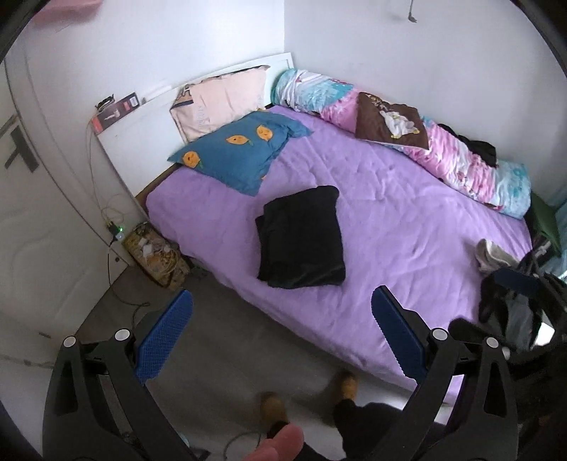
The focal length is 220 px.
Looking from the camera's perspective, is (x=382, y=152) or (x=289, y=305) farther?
(x=382, y=152)

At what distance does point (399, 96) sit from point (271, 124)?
94.8 cm

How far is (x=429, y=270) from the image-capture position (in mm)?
693

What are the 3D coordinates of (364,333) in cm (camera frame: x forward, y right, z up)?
(60.2, 26.7, -32.0)

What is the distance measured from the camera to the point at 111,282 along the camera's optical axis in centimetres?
110.0

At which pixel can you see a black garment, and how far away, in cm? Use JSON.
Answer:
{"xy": [301, 238], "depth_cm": 70.0}

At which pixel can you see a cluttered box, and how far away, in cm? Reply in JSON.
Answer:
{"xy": [156, 255], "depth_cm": 99.6}

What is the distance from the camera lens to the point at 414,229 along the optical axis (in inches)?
31.68

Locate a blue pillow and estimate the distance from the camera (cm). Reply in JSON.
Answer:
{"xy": [241, 153], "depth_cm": 94.1}

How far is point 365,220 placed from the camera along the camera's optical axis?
2.706 ft

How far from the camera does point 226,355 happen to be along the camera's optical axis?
937 millimetres

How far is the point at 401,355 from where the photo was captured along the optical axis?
0.074m

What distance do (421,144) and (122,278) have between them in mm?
1979

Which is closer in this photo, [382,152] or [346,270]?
[346,270]

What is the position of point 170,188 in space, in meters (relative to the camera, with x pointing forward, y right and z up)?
(0.918, -0.503, 0.204)

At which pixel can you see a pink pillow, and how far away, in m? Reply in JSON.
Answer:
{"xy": [220, 103], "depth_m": 0.964}

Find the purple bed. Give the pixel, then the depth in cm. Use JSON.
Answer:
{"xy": [408, 213], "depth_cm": 85.7}

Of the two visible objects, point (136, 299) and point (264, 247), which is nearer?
point (264, 247)

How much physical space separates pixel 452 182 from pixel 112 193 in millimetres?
1793

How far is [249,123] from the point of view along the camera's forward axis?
105.1cm

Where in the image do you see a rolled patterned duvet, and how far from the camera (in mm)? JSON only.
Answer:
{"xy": [452, 157], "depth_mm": 929}

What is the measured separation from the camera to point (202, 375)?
868 mm

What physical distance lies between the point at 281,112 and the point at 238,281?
1.106 metres
